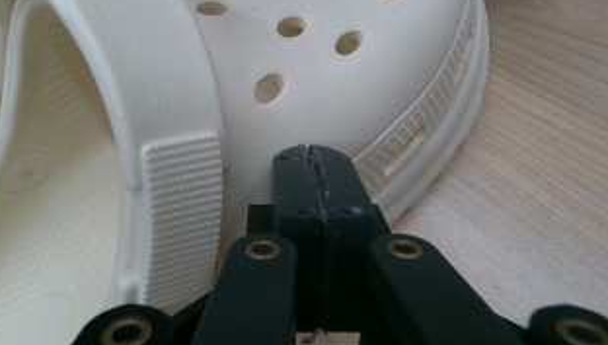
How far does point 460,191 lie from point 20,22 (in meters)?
0.147

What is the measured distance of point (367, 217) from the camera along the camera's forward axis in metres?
0.079

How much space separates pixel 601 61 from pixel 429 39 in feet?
0.306

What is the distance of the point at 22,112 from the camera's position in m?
0.120

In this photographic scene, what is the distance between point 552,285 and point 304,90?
102 millimetres

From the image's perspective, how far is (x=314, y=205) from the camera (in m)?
0.082

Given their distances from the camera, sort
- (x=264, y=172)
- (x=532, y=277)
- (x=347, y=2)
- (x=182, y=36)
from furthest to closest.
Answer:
1. (x=532, y=277)
2. (x=347, y=2)
3. (x=264, y=172)
4. (x=182, y=36)

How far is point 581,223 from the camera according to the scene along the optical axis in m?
0.145

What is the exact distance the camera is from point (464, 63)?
0.130 meters

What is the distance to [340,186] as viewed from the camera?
8.8 centimetres

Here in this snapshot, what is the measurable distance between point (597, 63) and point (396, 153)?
101 mm

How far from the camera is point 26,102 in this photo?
0.391ft

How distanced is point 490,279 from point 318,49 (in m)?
0.094

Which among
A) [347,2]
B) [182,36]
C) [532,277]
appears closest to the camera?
[182,36]

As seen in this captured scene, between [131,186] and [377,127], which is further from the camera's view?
[377,127]

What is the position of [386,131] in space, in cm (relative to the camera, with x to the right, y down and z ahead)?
(2.1, -1.1, 11.0)

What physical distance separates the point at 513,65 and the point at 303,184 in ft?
0.401

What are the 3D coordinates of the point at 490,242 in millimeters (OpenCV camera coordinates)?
(62, 24, 148)

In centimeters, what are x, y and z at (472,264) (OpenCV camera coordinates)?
(5.6, 3.1, 14.6)

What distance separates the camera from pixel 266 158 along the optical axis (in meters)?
0.099

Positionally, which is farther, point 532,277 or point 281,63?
point 532,277

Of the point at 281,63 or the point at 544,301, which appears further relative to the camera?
the point at 544,301

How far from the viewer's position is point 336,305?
0.080 m
